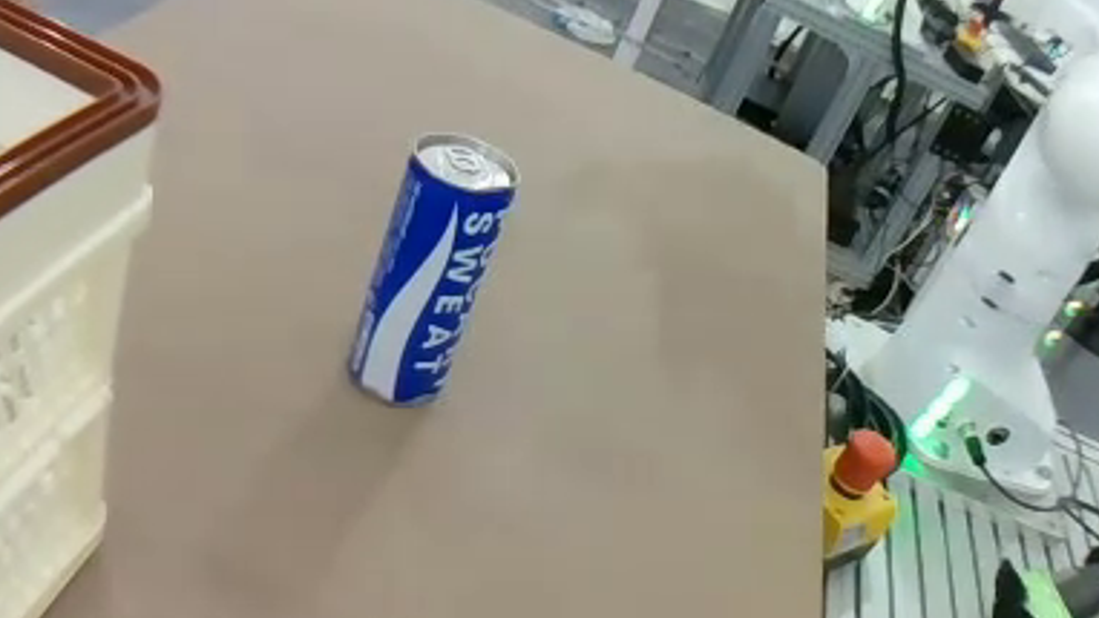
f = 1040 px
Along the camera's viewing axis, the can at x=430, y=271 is 48.3 cm out.
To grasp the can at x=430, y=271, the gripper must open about 5.0 cm.
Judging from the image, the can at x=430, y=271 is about 14.0 cm long.
